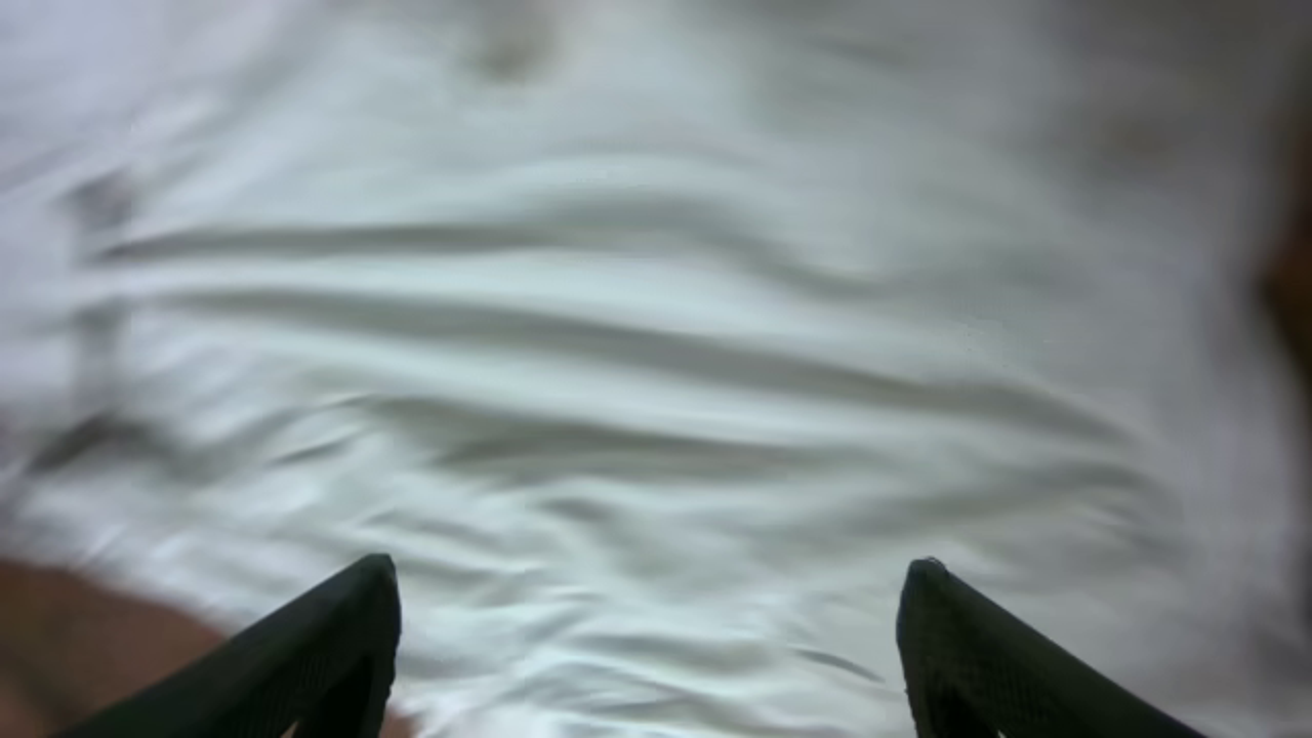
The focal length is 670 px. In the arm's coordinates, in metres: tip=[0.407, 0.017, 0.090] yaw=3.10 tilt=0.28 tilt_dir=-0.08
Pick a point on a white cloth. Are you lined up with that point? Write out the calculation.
White cloth: pixel (667, 308)
Going straight down, the gripper lands at: (753, 351)
Gap right in the image ≈ -0.024 m
Gap up in the image ≈ 0.010 m
Image right, in the arm's axes = (cos(yaw), sin(yaw)) = (cos(3.10), sin(3.10)) = (-0.999, 0.042)
Image up, in the arm's axes = (-sin(yaw), cos(yaw)) = (-0.042, -0.999)
Move = gap right · image right + gap up · image up = -0.024 · (-0.999, 0.042) + 0.010 · (-0.042, -0.999) = (0.024, -0.011) m
Target = tip + move = (0.407, 0.017) + (0.024, -0.011) = (0.431, 0.006) m
Distance to move = √(0.024² + (-0.011)²) = 0.026 m
Lined up (within 0.02 m)? 0.026 ≥ 0.02, so no
